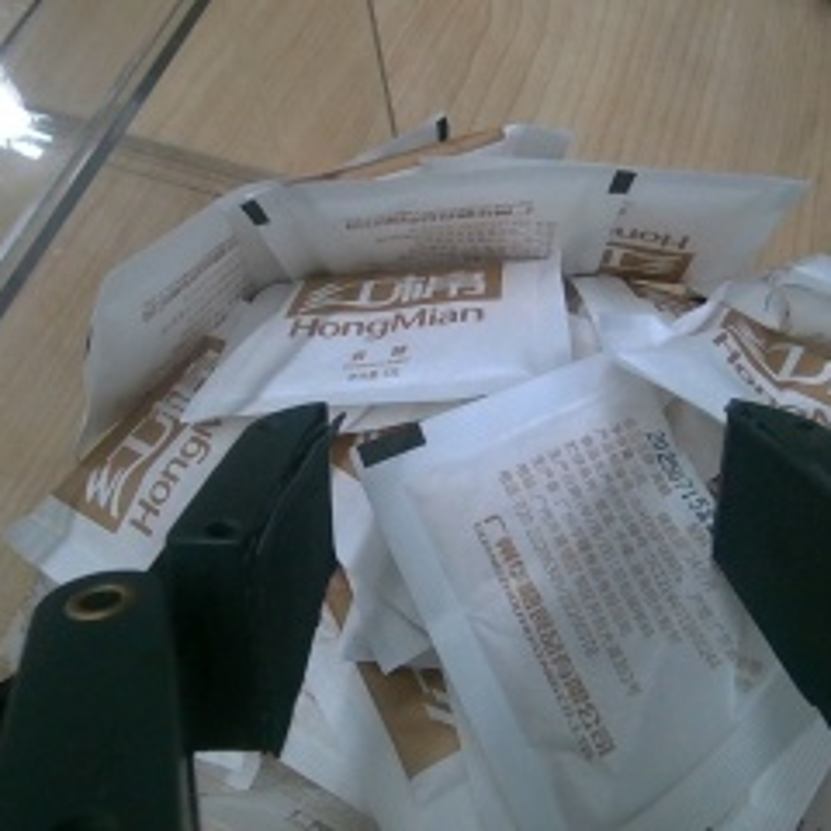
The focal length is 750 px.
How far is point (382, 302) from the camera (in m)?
0.147
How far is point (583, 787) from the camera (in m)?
0.098
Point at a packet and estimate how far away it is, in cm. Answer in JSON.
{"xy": [406, 337], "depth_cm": 13.7}
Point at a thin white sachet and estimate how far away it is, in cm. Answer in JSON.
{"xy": [541, 500], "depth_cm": 11.0}
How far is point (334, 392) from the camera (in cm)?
12.9
